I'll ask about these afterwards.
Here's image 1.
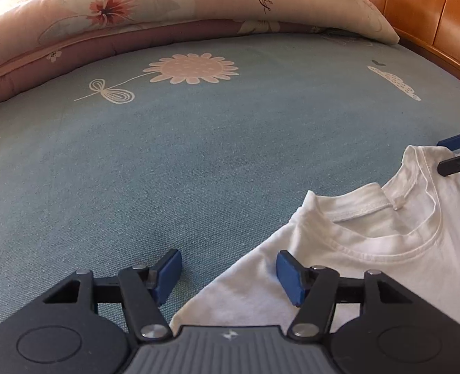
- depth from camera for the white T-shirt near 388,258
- about 16.0 cm
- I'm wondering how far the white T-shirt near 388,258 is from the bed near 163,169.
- about 19.6 cm
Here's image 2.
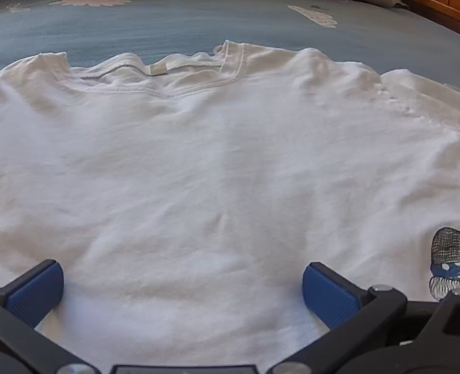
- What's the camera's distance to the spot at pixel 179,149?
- about 21.6 cm
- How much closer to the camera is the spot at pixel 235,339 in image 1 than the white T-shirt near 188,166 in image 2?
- 14.7 cm
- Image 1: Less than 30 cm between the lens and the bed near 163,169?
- yes
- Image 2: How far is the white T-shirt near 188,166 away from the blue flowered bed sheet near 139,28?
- about 29.8 cm
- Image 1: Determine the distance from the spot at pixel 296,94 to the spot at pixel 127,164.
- about 23.7 cm
